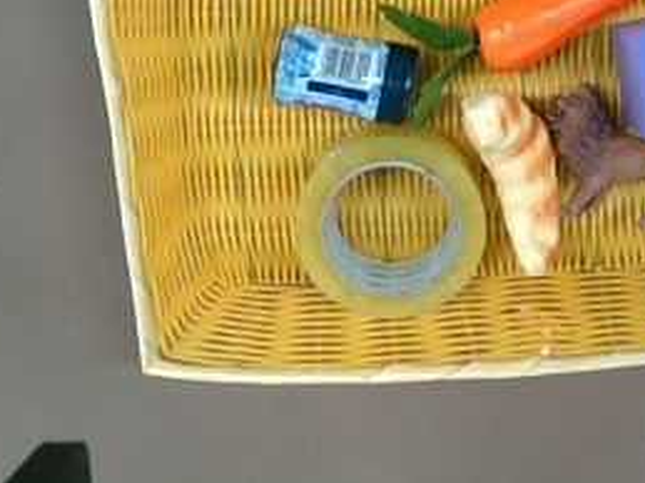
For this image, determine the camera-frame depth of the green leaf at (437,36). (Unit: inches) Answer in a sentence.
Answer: The estimated depth of the green leaf at (437,36) from the camera is 22.1 inches.
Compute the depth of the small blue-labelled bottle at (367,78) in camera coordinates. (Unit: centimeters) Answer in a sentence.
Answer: Looking through the camera, the small blue-labelled bottle at (367,78) is about 54.2 centimeters away.
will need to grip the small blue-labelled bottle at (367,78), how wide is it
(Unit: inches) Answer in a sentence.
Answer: Width-wise, the small blue-labelled bottle at (367,78) comes in at 1.7 inches.
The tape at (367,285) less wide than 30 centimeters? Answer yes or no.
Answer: yes
